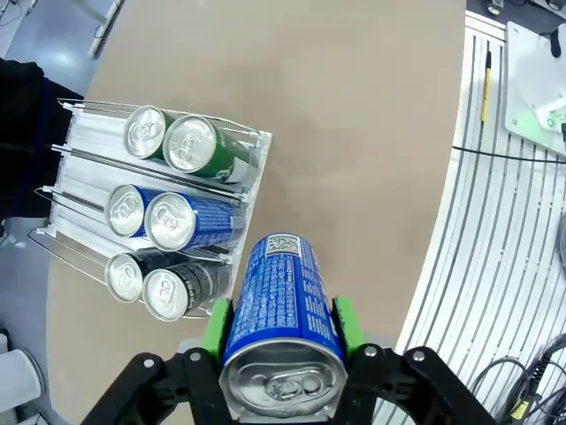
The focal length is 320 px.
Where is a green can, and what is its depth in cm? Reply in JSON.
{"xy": [199, 150], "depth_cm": 26.9}
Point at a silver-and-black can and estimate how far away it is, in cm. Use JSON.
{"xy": [126, 270], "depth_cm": 30.2}
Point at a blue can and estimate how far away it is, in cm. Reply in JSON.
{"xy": [284, 371], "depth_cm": 10.3}
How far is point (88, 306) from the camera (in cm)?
46.1
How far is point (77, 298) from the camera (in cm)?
46.7
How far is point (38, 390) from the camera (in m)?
1.503
